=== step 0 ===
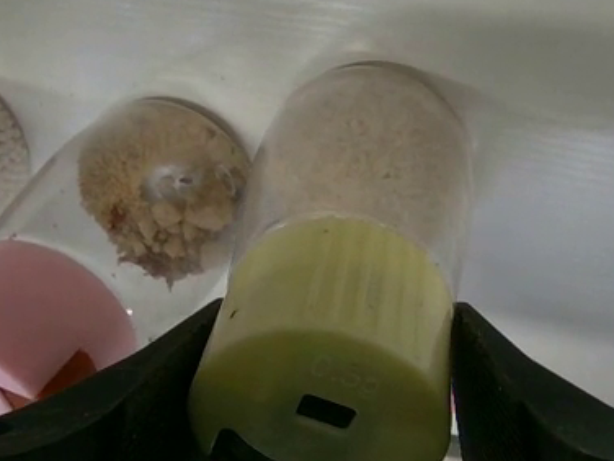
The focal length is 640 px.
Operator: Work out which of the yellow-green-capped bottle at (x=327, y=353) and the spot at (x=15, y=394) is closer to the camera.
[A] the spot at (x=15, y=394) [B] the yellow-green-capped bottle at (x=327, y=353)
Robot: B
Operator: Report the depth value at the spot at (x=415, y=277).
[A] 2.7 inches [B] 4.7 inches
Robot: B
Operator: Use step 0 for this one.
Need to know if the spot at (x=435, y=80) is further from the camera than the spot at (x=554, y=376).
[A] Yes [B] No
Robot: A
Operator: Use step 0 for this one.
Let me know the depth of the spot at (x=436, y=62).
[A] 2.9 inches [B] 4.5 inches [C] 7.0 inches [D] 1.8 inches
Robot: C
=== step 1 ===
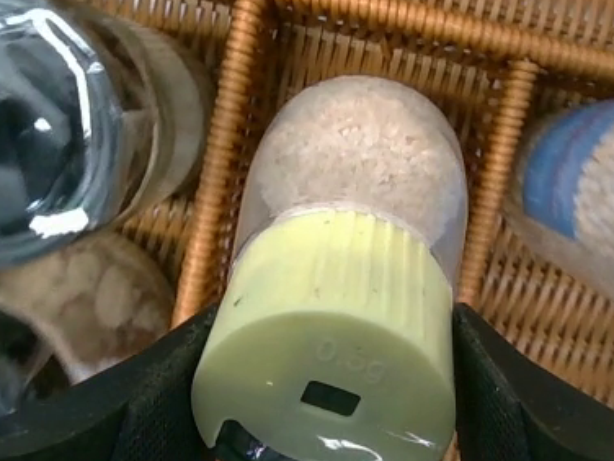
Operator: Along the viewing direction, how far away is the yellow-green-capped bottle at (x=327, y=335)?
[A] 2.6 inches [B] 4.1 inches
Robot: B
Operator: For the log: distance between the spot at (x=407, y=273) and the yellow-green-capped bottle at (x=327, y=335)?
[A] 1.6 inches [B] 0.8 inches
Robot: B
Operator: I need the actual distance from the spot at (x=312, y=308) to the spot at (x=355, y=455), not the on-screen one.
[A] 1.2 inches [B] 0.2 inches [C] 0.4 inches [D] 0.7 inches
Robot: A
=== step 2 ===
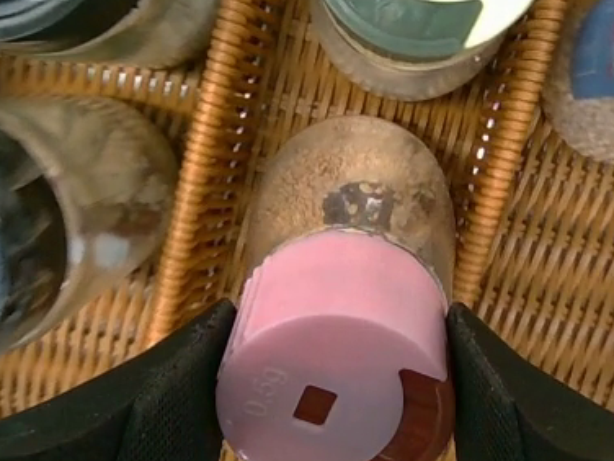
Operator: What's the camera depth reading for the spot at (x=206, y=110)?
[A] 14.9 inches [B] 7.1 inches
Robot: B
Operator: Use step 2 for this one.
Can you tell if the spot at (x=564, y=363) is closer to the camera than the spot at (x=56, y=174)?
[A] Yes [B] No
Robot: B
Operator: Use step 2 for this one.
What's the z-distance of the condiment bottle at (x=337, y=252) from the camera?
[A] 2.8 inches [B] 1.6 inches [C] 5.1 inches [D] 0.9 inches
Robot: C
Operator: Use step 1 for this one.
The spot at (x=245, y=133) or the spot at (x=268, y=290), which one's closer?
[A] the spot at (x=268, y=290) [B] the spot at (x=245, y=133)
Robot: A
